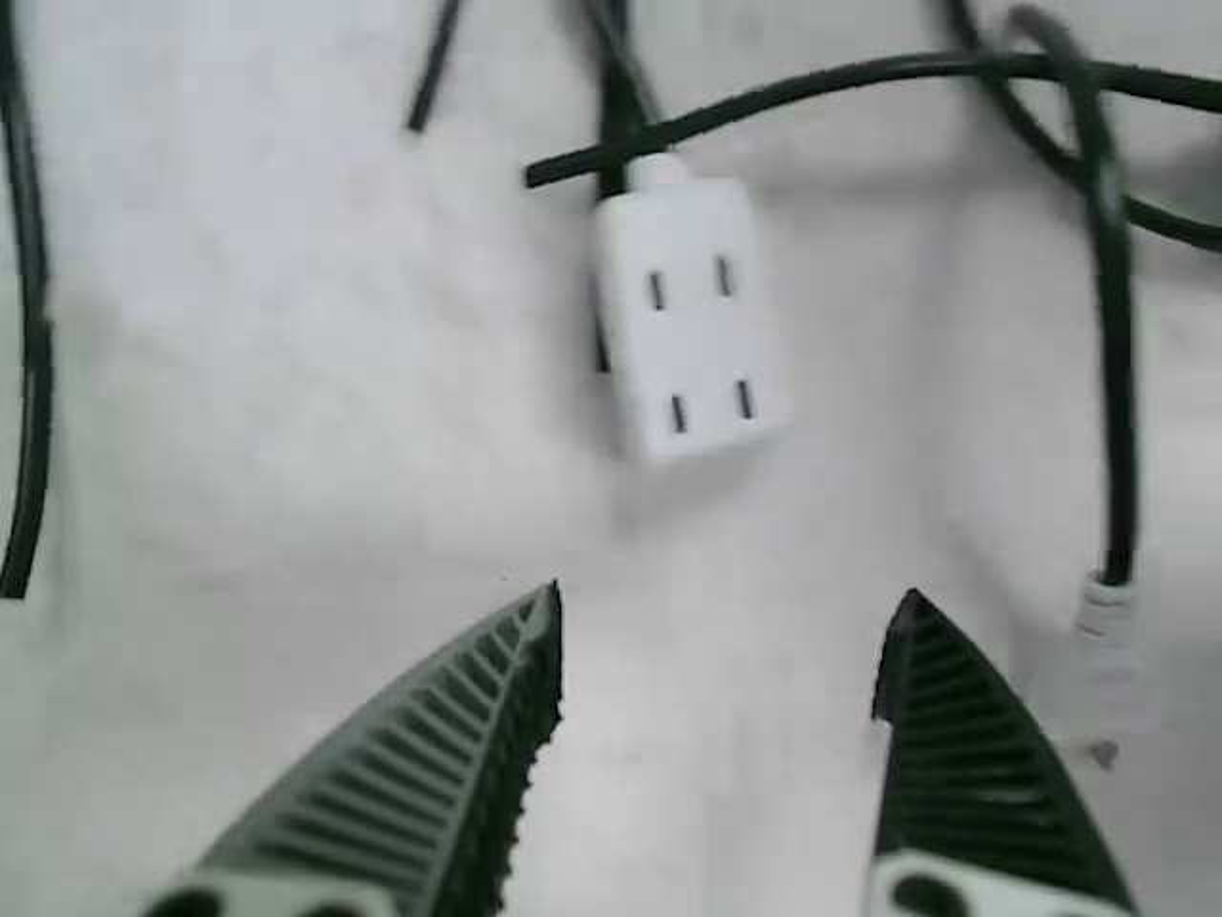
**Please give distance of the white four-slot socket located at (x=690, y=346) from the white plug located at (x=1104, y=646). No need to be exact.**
Approx. 11 cm

